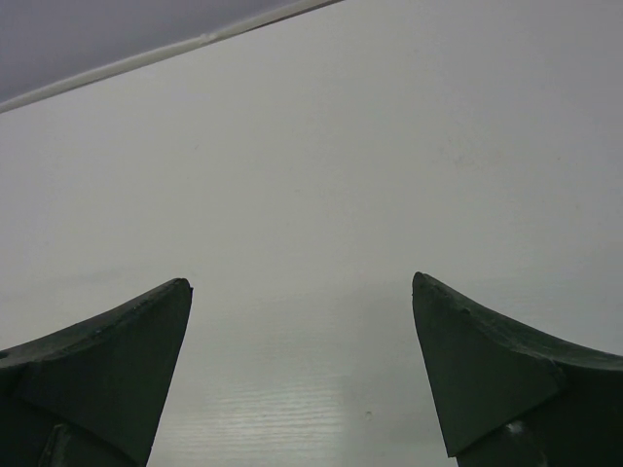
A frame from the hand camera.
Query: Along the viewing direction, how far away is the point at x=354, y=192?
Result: 310 millimeters, roughly.
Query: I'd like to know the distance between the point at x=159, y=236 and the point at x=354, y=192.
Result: Approximately 185 millimeters.
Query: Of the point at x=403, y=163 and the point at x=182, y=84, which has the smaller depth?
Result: That would be the point at x=403, y=163.
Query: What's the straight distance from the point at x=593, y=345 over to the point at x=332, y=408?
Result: Looks like 150 millimeters.
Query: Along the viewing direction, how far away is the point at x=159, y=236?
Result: Approximately 355 millimeters.
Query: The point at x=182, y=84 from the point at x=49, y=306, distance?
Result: My estimate is 299 millimeters.
